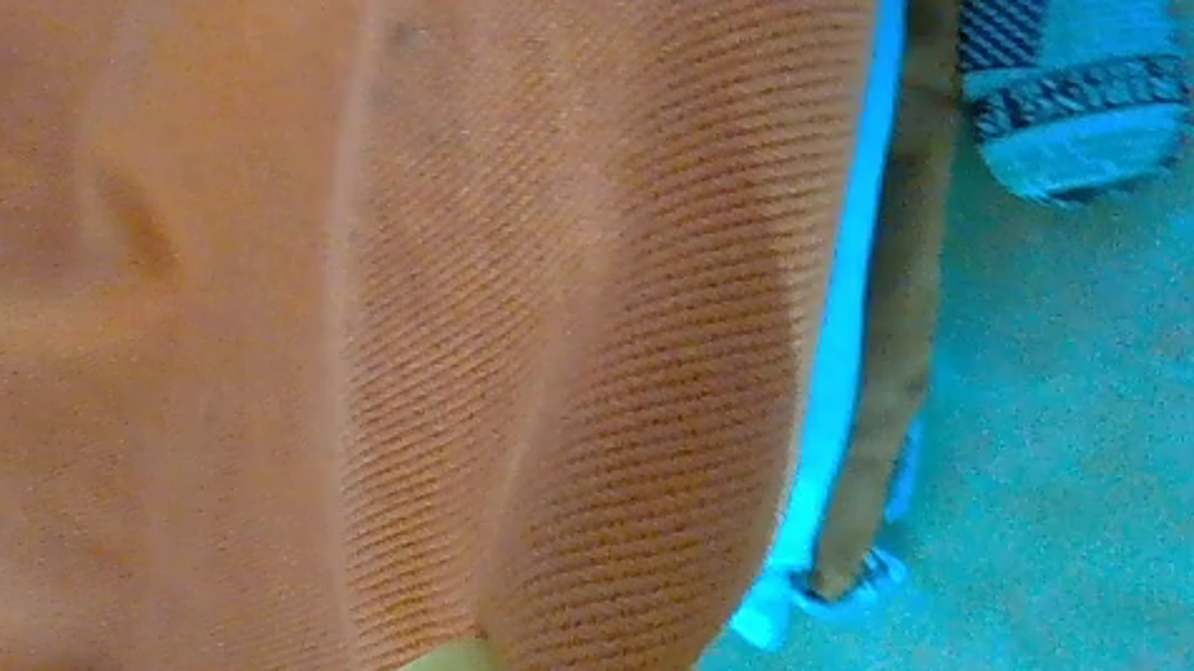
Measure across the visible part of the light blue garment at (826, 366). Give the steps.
Physical span ≈ 22.4 cm
Endpoints: (765, 648), (904, 9)
Span in pixels = √((904 − 765)² + (648 − 9)²) = 654 px
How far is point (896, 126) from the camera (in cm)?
32.4
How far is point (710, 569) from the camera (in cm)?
7.7
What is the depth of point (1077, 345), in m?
0.31
